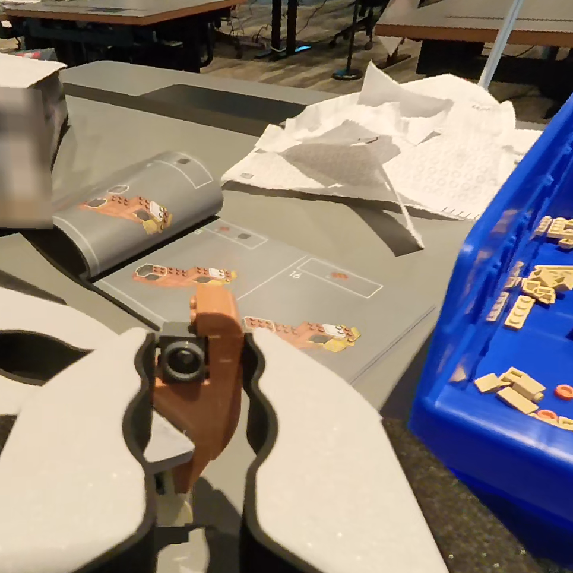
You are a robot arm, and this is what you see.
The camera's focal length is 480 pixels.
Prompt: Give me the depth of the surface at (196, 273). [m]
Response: 0.327

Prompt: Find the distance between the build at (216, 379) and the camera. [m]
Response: 0.136

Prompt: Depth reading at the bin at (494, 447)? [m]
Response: 0.165

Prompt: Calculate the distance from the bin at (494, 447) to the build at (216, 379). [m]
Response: 0.096

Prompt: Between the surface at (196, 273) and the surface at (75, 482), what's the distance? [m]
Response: 0.263

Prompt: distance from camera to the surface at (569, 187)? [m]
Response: 0.390

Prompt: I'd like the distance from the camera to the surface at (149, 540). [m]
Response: 0.065

